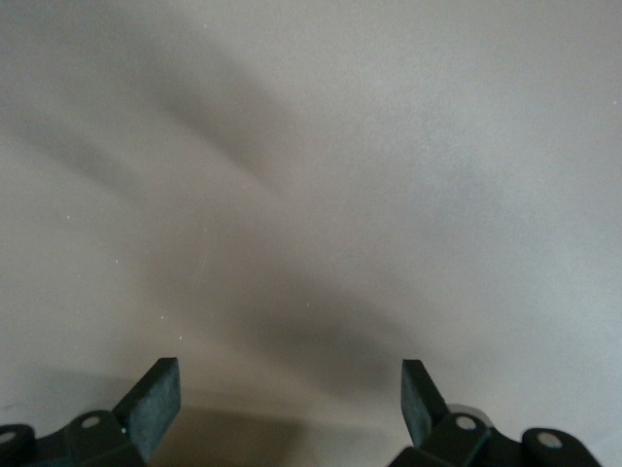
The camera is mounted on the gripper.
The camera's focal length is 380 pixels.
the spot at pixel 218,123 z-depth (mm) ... 224
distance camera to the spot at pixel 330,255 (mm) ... 282
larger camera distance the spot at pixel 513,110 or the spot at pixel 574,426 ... spot at pixel 574,426
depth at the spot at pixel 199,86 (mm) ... 213
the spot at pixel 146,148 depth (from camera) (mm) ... 228
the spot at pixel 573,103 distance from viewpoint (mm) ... 239
